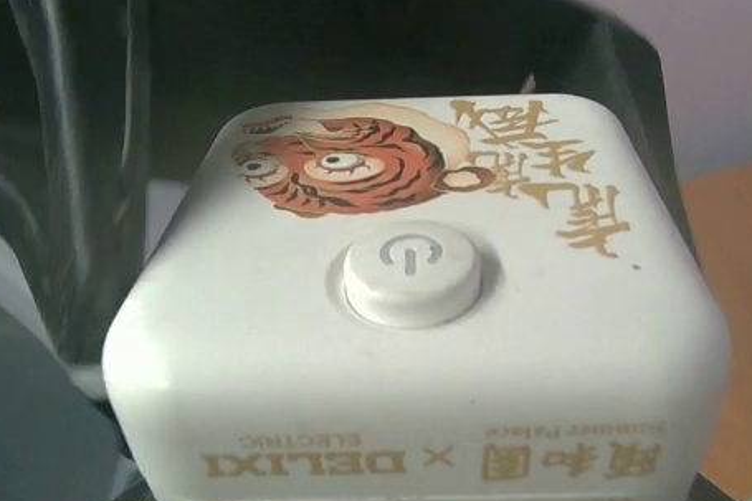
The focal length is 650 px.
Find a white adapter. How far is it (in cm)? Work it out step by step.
Location: (417, 359)
Endpoints: (104, 375), (726, 375)
Span in the image = 726 − 104 = 622 px
Physical span ≈ 5.5 cm
Distance = focal length × physical span / span in the image = 650 × 5.5 / 622 = 5.7 cm
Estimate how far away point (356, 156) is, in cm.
7.8
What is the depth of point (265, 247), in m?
0.066
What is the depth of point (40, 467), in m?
0.569
